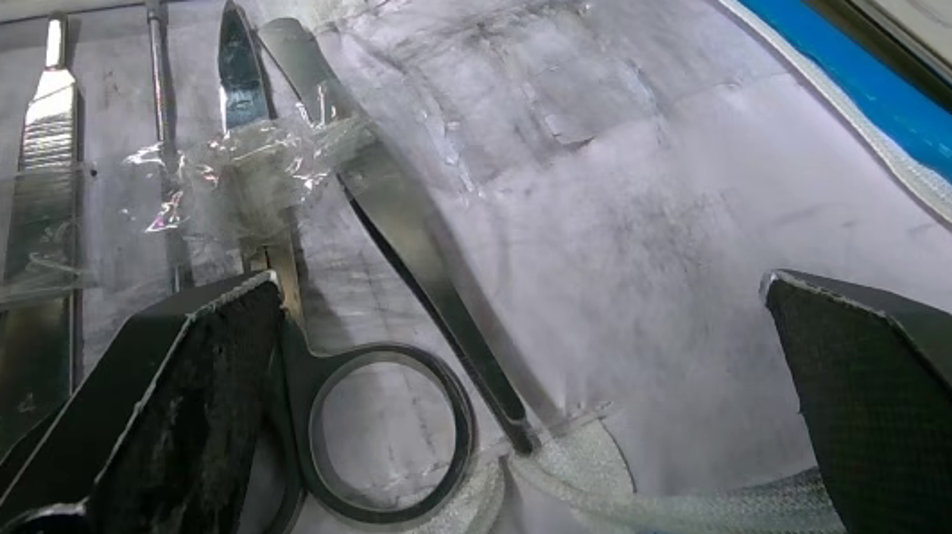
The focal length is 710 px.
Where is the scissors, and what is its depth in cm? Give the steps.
Location: (305, 375)
Edges: (272, 397), (470, 406)
Size in pixels = √((470 - 272)² + (406 - 397)²) = 198 px
Actual size ≈ 2.7 cm
Distance from the camera = focal length · actual size / size in pixels = 710 · 2.7 / 198 = 9.7 cm
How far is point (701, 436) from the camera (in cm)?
9.2
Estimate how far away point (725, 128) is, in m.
0.122
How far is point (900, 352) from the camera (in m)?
0.069
